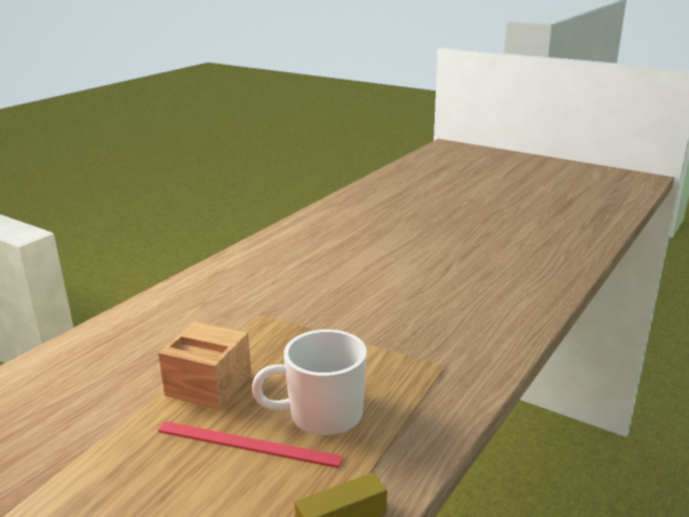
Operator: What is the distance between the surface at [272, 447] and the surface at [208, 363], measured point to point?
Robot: Approximately 11.8 centimeters.
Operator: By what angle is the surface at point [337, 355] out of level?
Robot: Approximately 87 degrees.
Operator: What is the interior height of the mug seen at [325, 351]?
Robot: Approximately 7.4 centimeters.
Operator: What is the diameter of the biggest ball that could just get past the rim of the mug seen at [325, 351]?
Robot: Approximately 8.0 centimeters.
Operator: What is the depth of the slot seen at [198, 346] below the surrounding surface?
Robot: Approximately 1.0 centimeters.
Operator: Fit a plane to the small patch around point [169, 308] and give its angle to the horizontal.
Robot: Approximately 0 degrees.
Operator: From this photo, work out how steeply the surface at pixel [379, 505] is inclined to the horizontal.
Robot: Approximately 90 degrees.
